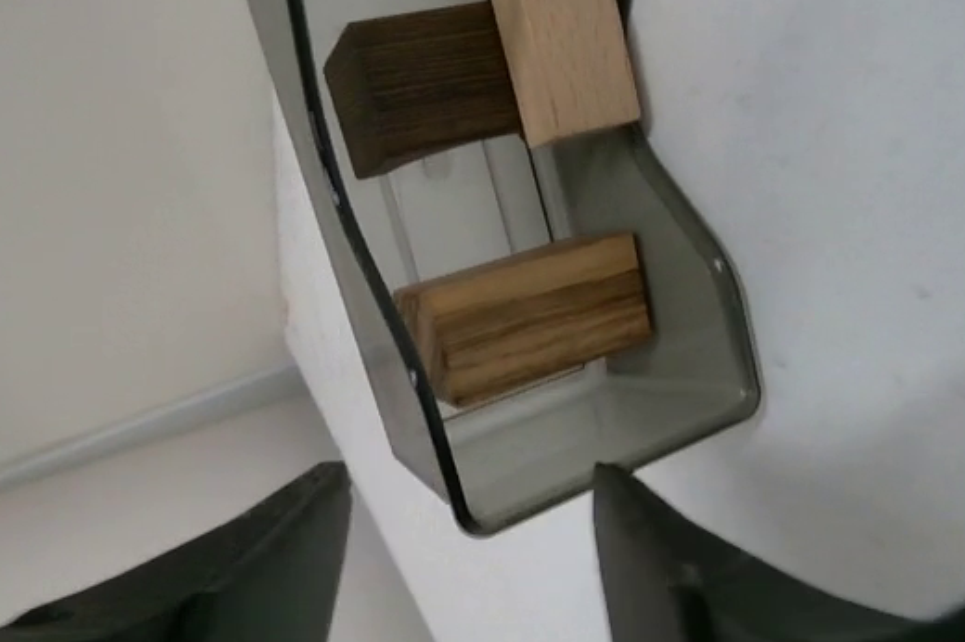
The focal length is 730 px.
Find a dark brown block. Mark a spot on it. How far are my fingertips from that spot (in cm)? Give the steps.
Where the fingertips would meet: at (464, 475), depth ≈ 14.9 cm
Dark brown block: at (420, 88), depth ≈ 16.3 cm
Ahead = object depth − fingertip depth = 16.3 − 14.9 = 1.4 cm
Right of the fingertips ≈ -1.1 cm
Down from the fingertips ≈ -8.6 cm
Distance = √(ahead² + right² + down²) = √(1.4² + (-1.1)² + (-8.6)²) = 8.8 cm
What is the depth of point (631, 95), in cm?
16.7
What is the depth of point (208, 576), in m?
0.087
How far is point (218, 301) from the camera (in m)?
0.569
